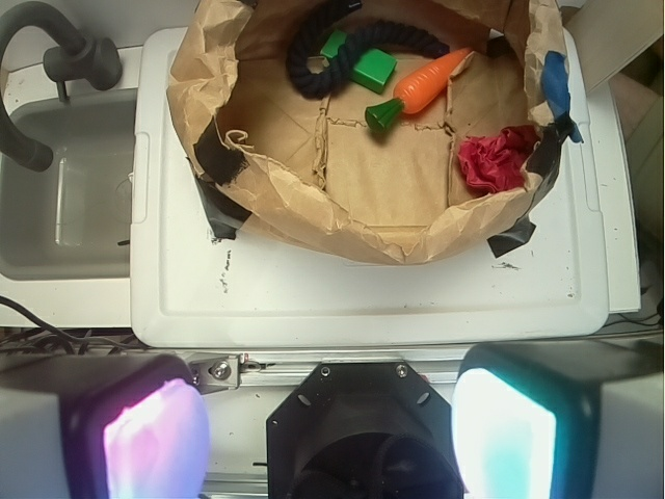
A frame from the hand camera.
Determine the distance from the spot at pixel (219, 413) to the spot at pixel (292, 357). [cm] Don't use digits. Nine centimetres
What's the as-the-crow-flies distance from the spot at pixel (36, 232) to the spot at pixel (413, 198)? [cm] Don't use digits. Thirty-eight centimetres
How far does the camera sit from the spot at pixel (445, 55)? [cm] Don't use digits. Twenty-eight centimetres
Please compare the spot at pixel (616, 254) and the spot at pixel (36, 232) and say which is nearer to the camera. The spot at pixel (616, 254)
How long would a straight line from the spot at pixel (439, 131) to the spot at pixel (445, 55) be? [cm] Don't use digits. Six centimetres
How far away does the spot at pixel (439, 131) sit from the point where this was shot? [cm] Don't use digits. Twenty-nine centimetres
Find the depth of the spot at pixel (219, 413). [cm] Don't use digits. Thirty centimetres
How much distance separates the camera from the spot at pixel (292, 357)? [cm] Don't use digits. Twenty-eight centimetres
